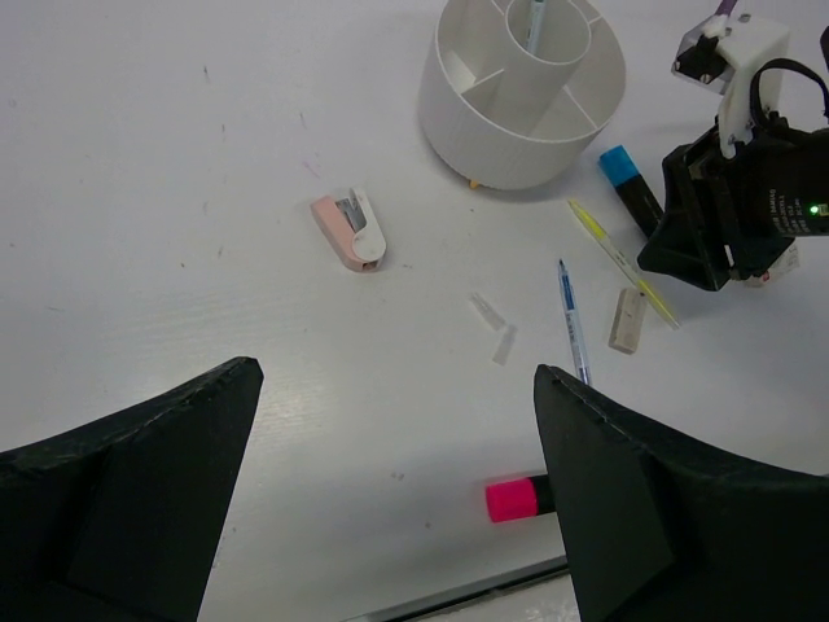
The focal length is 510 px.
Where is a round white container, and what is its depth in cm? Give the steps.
Pixel: (511, 115)
Endpoints: (420, 94), (623, 94)
Size in pixels = 623 - 420 = 203 px
Physical size ~ 15.3 cm
Distance = focal length * physical size / size in pixels = 510 * 15.3 / 203 = 38.4 cm
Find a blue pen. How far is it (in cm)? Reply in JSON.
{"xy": [571, 311], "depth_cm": 42.1}
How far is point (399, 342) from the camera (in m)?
0.39
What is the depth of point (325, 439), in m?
0.36
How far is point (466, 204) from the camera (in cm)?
43.1
